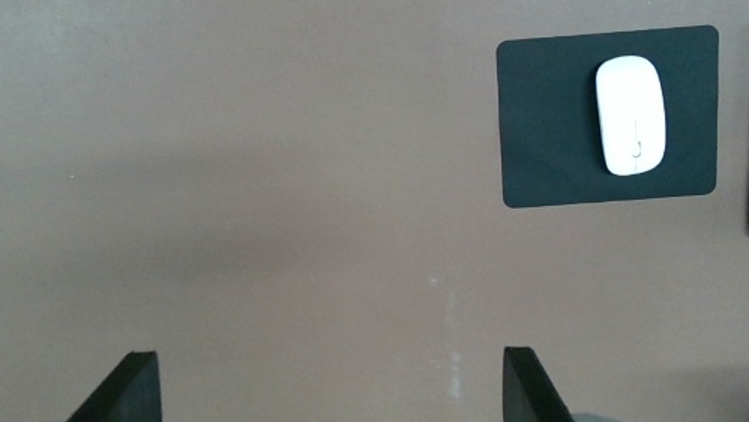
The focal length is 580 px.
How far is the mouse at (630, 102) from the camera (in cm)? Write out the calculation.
Physical size ~ 11.0 cm
Opposite edges: (625, 55), (638, 173)
Apparent size = sqrt((638 - 625)**2 + (173 - 55)**2) = 119 px
Distance = focal length * physical size / apparent size = 580 * 11.0 / 119 = 53.6 cm
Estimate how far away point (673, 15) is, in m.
0.533
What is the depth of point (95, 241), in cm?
58.5
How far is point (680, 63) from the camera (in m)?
0.539
